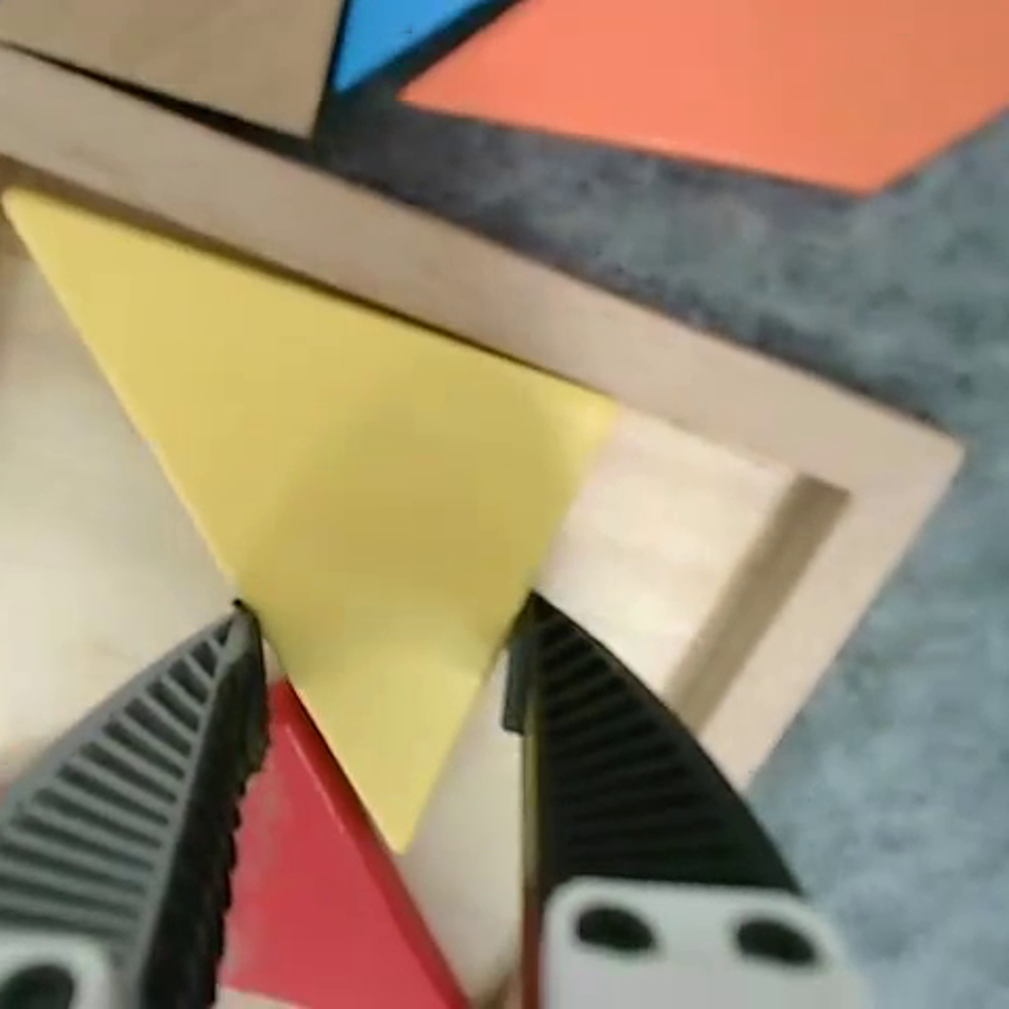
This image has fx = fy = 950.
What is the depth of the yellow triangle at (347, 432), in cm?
11.2
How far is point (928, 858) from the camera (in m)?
0.14
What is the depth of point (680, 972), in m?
0.07
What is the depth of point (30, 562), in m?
0.12
